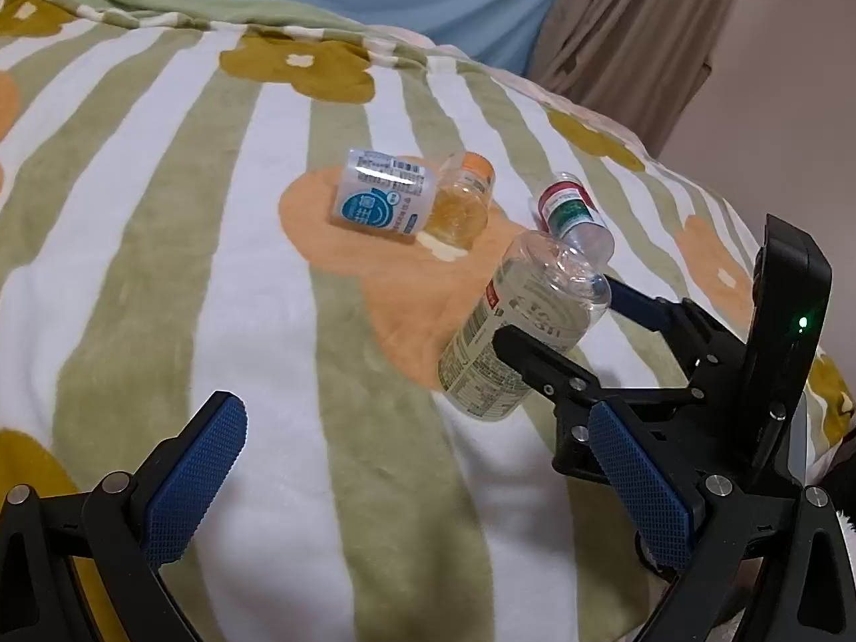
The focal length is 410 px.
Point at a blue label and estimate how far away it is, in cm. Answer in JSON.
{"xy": [369, 208], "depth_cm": 31.3}
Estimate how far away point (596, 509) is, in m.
0.214
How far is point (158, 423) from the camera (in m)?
0.156
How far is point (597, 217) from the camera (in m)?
0.384
